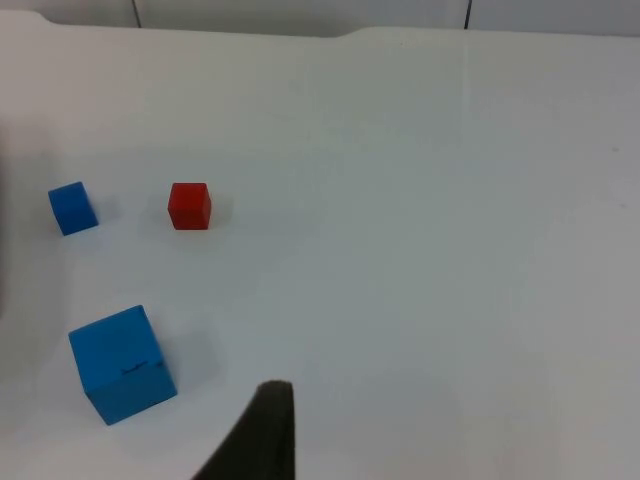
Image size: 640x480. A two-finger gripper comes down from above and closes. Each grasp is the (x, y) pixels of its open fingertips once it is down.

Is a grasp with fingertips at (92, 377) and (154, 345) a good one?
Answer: No

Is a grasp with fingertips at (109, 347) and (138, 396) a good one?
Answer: No

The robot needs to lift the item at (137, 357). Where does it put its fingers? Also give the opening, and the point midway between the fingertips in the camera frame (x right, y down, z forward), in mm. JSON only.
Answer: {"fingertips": [[73, 392], [178, 348]], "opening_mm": 72, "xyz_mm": [-130, 77, 416]}

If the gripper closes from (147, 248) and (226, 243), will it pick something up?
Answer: No

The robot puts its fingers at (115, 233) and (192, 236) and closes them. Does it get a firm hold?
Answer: No

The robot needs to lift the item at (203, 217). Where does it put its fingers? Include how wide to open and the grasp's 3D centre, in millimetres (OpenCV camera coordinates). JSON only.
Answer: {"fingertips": [[162, 213], [222, 213]], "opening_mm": 51, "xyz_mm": [-109, -38, 525]}

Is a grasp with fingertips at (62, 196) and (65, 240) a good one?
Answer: Yes

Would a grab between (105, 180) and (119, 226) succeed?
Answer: No

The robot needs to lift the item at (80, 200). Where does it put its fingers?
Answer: [[45, 224], [106, 206]]

